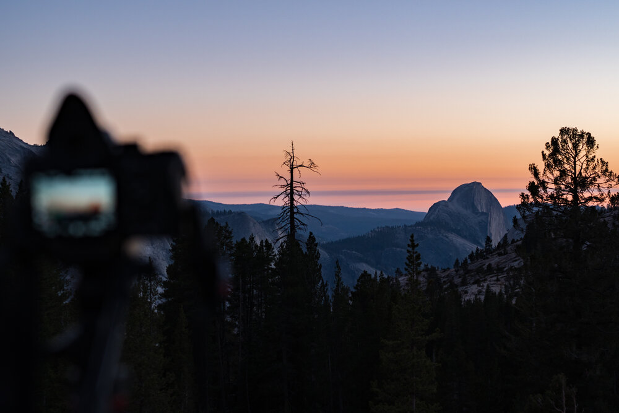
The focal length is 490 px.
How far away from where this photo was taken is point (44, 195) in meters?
1.46

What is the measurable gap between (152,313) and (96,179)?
31.5m

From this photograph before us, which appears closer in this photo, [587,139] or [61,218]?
[61,218]

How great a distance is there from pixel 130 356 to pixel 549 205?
902 inches

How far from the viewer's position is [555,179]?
24969 mm

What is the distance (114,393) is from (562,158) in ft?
89.7

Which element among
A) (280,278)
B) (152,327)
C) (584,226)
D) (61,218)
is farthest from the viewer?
(280,278)

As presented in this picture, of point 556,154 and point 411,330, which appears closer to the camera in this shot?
point 556,154

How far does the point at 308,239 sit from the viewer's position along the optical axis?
48500mm

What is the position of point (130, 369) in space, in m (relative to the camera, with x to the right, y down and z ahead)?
(-8.43, 7.69, 22.97)

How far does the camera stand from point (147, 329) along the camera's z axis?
2769cm

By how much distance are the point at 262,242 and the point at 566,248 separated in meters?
28.5

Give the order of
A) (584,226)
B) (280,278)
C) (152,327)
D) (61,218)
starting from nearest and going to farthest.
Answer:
(61,218) < (584,226) < (152,327) < (280,278)

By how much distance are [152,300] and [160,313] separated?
269 cm

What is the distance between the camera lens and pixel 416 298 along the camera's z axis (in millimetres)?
30797

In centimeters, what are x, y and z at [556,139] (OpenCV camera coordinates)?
(1278, -346, 2520)

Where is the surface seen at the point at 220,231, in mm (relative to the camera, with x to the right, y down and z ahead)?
(-7510, 2146, 41125)

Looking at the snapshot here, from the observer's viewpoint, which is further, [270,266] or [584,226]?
[270,266]

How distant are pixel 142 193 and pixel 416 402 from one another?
31.1m

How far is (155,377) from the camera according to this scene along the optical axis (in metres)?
26.2

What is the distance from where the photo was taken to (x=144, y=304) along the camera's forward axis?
29047 mm

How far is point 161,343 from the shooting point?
35844mm

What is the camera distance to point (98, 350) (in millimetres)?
1465
